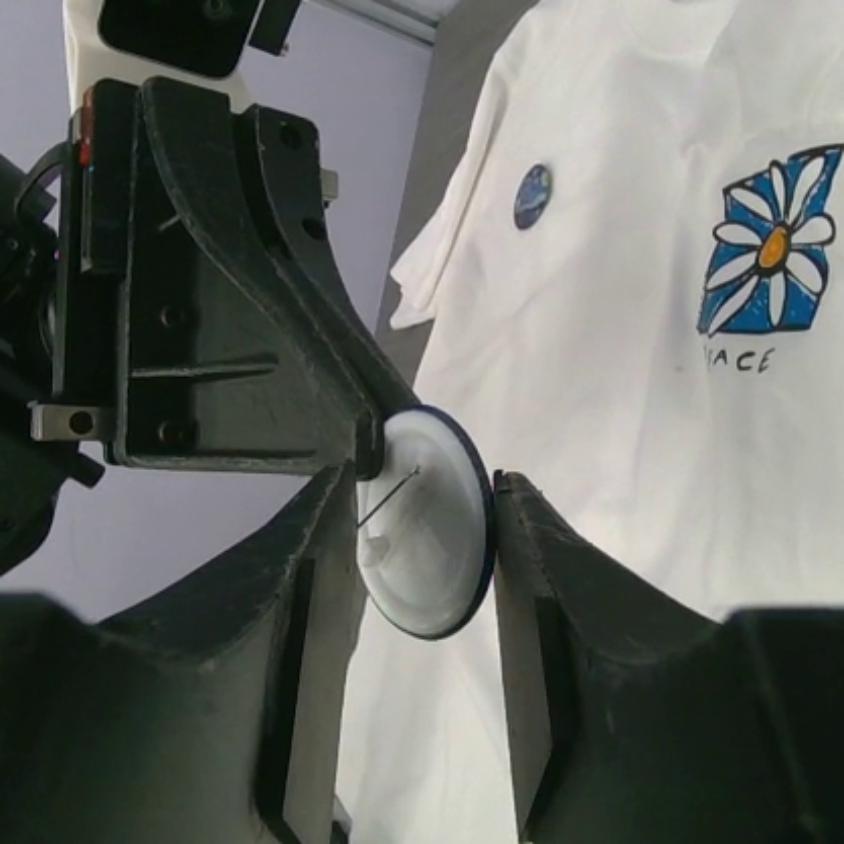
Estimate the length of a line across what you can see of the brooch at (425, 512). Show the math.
True size: about 4.3 cm
Opposite edges: (425, 405), (425, 638)
Apparent size = 638 - 405 = 233 px
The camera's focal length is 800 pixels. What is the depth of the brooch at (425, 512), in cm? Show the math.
Depth = focal length * true size / apparent size = 800 * 4.3 / 233 = 14.8 cm
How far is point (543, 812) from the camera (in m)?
0.070
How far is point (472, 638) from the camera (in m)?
0.464
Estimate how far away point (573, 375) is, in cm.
43.4
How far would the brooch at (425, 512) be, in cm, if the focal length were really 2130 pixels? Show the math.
Depth = focal length * true size / apparent size = 2130 * 4.3 / 233 = 39.3 cm
